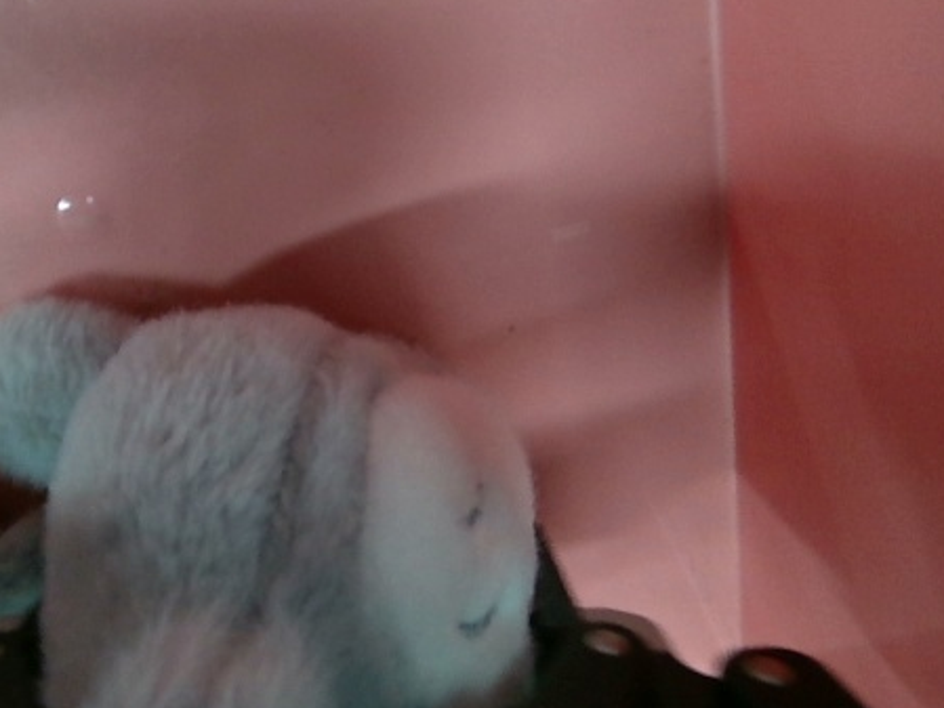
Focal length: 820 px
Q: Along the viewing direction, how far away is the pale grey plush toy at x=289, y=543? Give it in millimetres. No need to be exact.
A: 98
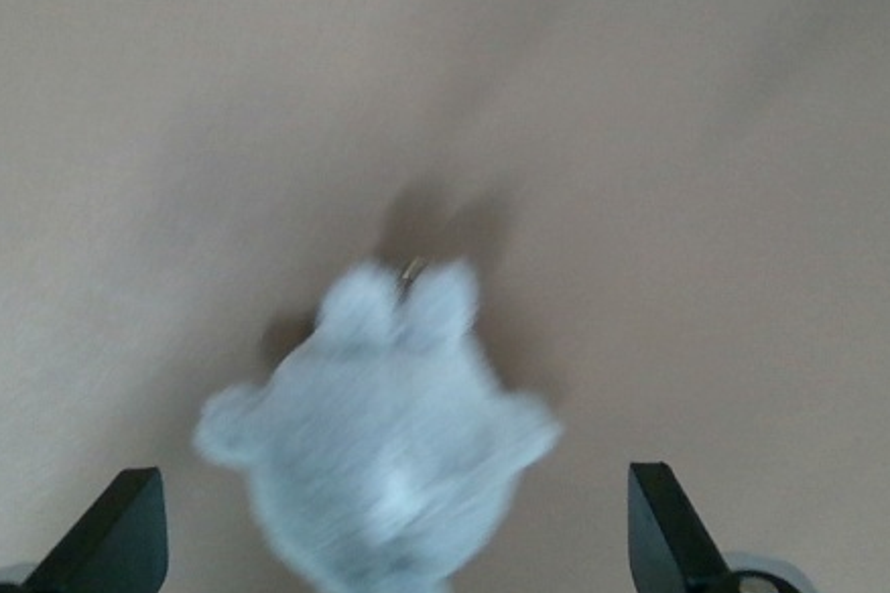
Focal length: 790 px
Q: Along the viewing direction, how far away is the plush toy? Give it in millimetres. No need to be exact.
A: 215
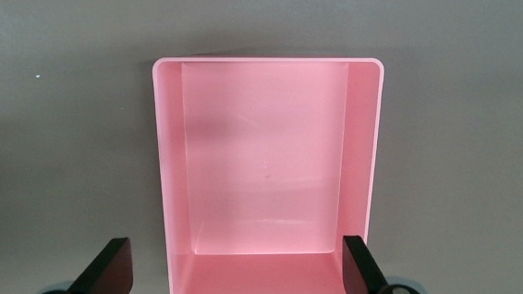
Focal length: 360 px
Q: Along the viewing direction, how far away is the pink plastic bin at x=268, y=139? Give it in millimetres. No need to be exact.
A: 494
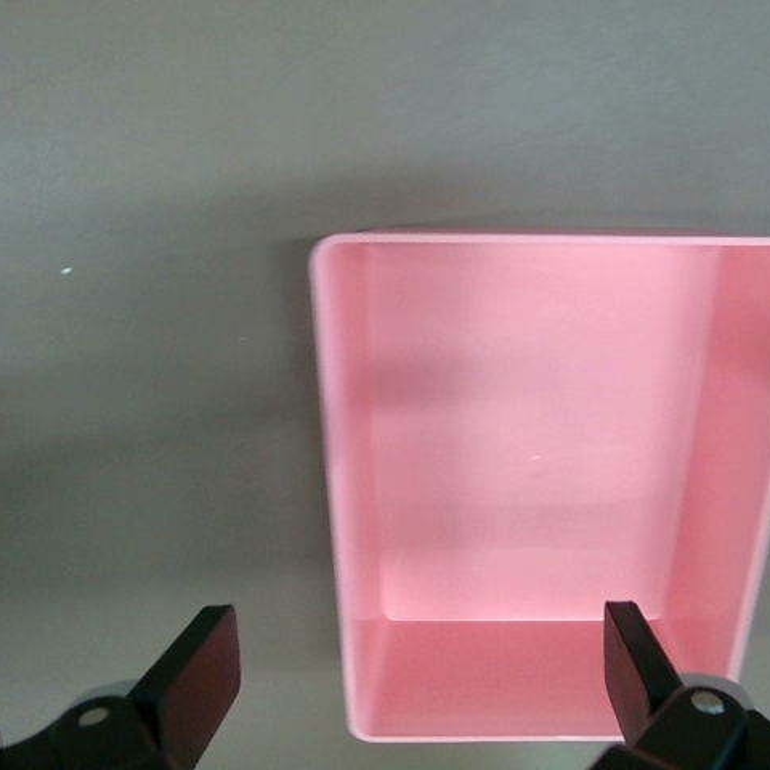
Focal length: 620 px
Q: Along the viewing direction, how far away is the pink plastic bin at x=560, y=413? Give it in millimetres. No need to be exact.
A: 422
